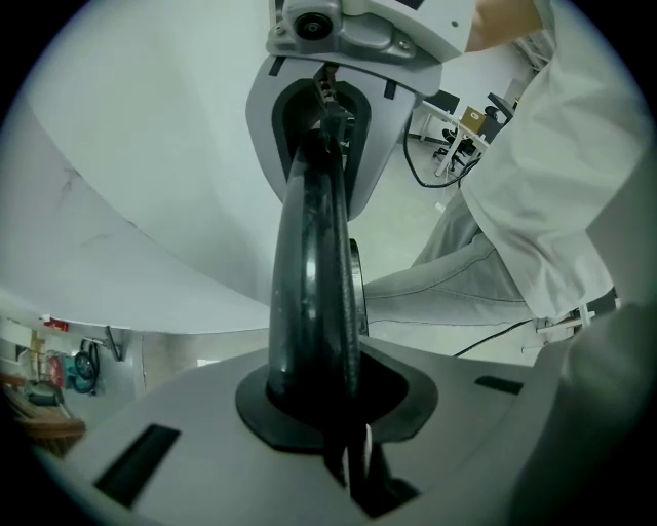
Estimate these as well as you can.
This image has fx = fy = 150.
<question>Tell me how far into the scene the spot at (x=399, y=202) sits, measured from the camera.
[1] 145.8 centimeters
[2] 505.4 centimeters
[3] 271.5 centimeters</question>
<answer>1</answer>
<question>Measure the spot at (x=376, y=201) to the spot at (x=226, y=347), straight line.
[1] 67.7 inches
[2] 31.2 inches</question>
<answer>1</answer>
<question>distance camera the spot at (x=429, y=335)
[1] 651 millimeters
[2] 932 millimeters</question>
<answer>2</answer>
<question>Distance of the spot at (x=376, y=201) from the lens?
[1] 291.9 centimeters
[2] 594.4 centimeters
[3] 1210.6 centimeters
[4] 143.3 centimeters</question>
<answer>4</answer>
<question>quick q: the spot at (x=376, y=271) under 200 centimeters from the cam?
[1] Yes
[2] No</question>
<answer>1</answer>
